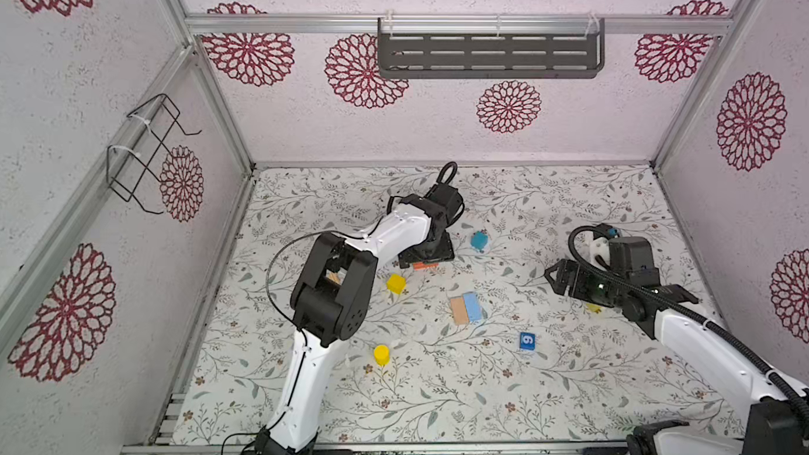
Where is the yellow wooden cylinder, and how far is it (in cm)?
(381, 354), 86.8 cm
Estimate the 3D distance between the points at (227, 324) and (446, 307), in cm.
47.4
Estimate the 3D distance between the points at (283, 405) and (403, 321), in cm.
34.8
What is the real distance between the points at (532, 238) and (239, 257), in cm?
71.6
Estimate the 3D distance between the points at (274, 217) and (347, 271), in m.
0.58
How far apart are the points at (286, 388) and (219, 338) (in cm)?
37.1
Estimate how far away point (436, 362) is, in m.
0.88
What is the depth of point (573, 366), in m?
0.88
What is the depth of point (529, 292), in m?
0.98
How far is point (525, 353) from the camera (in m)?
0.89
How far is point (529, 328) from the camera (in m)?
0.93
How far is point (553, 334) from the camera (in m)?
0.92
